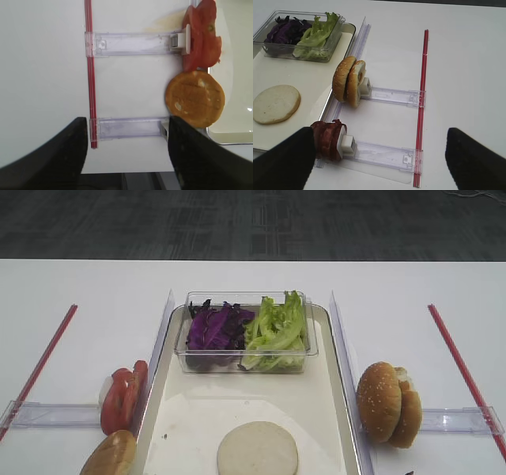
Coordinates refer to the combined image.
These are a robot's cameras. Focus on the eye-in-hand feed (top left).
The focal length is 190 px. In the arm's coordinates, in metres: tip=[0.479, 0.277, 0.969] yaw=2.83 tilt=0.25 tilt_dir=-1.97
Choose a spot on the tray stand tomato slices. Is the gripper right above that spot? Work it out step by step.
Tray stand tomato slices: pixel (201, 35)
Going straight down, the gripper lands at: (123, 87)
Offset right in the picture ≈ 0.103 m
Offset up in the picture ≈ 0.076 m
Picture right, in the arm's axes = (cos(yaw), sin(yaw)) = (cos(2.83), sin(2.83)) = (-0.952, 0.307)
Picture up, in the arm's axes = (-sin(yaw), cos(yaw)) = (-0.307, -0.952)
Move = offset right × picture right + offset up × picture up = 0.103 × (-0.952, 0.307) + 0.076 × (-0.307, -0.952) = (-0.121, -0.041) m
Target = tip + move = (0.479, 0.277) + (-0.121, -0.041) = (0.358, 0.236) m
Length of the move = √((-0.121)² + (-0.041)²) = 0.128 m
Lined up (within 0.02 m)? 0.128 ≥ 0.02, so no
